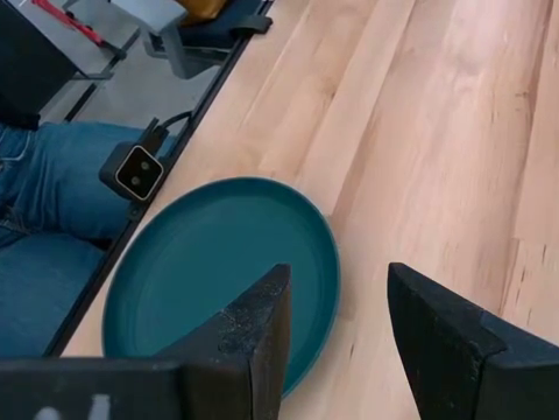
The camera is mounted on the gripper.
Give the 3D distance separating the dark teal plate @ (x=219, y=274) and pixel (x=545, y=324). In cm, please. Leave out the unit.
24.1

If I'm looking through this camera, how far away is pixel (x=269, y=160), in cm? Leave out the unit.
37.6

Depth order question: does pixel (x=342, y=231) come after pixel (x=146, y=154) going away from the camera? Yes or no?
No

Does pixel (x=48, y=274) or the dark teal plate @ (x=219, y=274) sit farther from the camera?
pixel (x=48, y=274)

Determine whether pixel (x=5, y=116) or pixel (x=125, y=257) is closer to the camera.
pixel (x=125, y=257)

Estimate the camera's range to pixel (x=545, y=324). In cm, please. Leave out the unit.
22.5

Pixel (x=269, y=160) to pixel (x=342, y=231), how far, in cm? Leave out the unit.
11.3

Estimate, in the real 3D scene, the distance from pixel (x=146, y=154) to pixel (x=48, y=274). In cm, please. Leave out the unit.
29.5

